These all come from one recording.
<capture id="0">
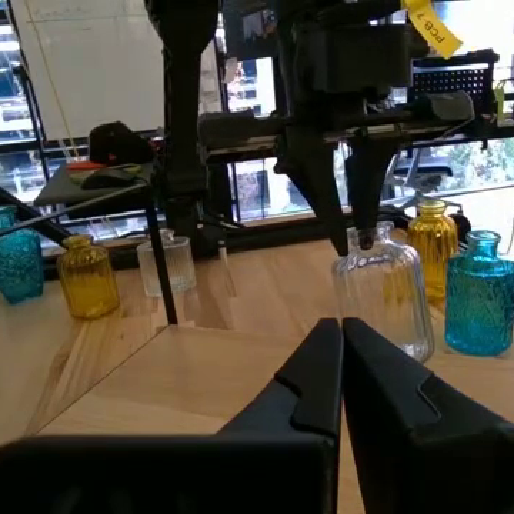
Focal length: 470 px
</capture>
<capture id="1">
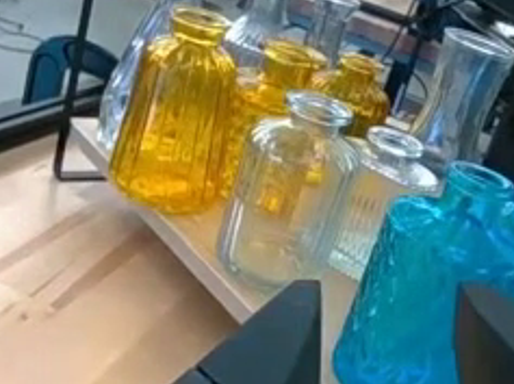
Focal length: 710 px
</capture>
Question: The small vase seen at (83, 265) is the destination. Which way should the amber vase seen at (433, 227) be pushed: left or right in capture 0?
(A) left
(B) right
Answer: (A) left

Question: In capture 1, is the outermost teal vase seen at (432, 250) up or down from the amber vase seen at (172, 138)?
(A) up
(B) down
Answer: (B) down

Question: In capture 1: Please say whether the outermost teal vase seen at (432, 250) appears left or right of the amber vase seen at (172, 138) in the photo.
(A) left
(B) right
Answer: (B) right

